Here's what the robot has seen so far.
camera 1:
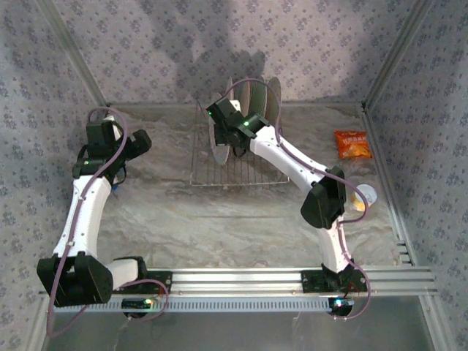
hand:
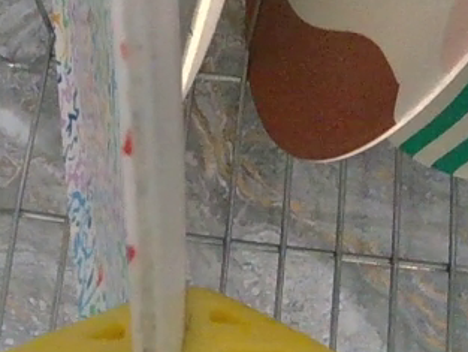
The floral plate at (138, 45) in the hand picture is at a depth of 56 mm.
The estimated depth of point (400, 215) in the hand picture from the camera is 314 mm.
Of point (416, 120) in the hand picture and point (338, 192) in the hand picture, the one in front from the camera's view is point (416, 120) in the hand picture.
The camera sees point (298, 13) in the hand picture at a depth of 243 mm.
